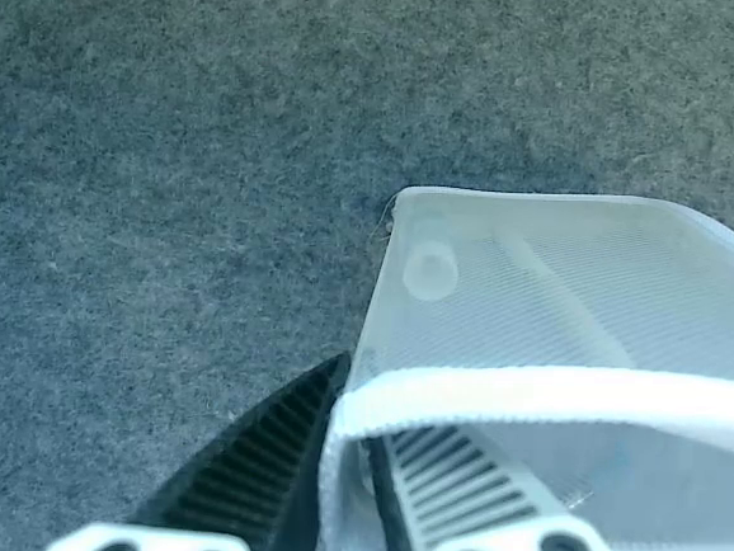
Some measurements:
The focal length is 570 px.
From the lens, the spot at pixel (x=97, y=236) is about 26.5 centimetres away.
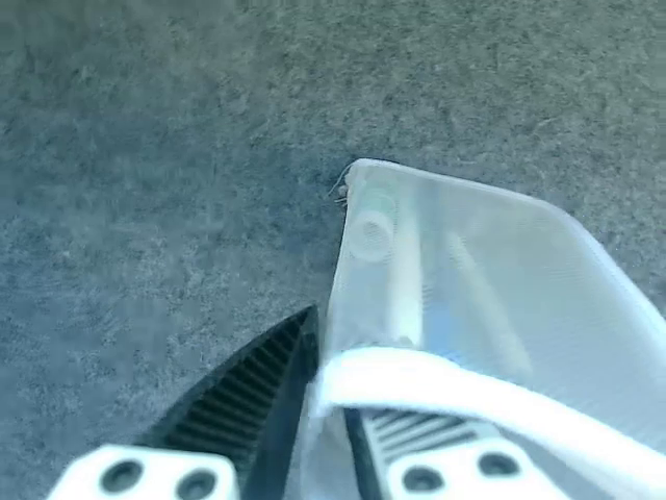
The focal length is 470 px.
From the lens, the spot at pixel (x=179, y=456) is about 7.5 centimetres away.
